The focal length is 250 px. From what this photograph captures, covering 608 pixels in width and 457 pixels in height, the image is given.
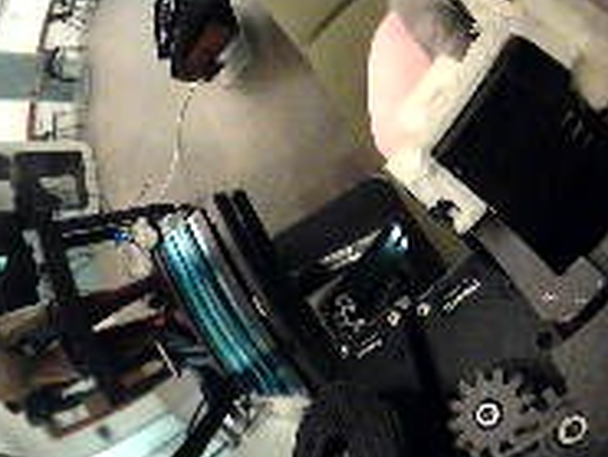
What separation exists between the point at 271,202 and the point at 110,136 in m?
2.456

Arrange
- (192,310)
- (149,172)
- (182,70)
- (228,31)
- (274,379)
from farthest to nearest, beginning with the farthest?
(149,172), (182,70), (228,31), (192,310), (274,379)

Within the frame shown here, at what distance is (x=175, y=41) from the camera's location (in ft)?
2.418

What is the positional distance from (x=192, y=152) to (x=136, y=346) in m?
1.287

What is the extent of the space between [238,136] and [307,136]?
0.423m

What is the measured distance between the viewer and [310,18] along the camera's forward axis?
1.324 ft

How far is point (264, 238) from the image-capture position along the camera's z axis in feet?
0.937

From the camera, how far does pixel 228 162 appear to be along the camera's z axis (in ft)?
4.222

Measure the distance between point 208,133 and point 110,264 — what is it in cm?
219.9

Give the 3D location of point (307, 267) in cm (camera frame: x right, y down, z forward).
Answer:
(0.8, 10.9, 68.6)

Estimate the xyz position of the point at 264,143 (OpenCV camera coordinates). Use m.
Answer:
(-0.195, -0.403, 1.130)

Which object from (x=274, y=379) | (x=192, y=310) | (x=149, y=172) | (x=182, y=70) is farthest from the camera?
(x=149, y=172)

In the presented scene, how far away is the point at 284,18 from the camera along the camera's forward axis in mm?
437

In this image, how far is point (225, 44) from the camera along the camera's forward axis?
830mm

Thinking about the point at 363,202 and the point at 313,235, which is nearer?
the point at 363,202

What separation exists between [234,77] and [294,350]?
1.308 metres

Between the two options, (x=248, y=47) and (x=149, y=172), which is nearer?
(x=248, y=47)

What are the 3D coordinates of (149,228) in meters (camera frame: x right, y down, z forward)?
(-0.819, 0.034, 1.212)

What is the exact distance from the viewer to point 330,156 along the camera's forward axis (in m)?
0.976

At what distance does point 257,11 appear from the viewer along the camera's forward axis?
3.133ft

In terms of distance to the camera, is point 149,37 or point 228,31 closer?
point 228,31

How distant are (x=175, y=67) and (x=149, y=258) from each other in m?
0.959

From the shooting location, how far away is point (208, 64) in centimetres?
91.0
